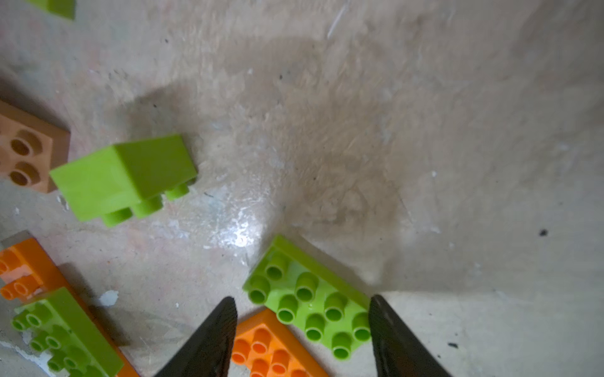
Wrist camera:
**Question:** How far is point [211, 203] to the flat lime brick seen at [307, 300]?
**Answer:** 62 millimeters

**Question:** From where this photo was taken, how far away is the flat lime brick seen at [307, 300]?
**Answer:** 94 millimeters

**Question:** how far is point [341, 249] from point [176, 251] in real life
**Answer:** 90 millimeters

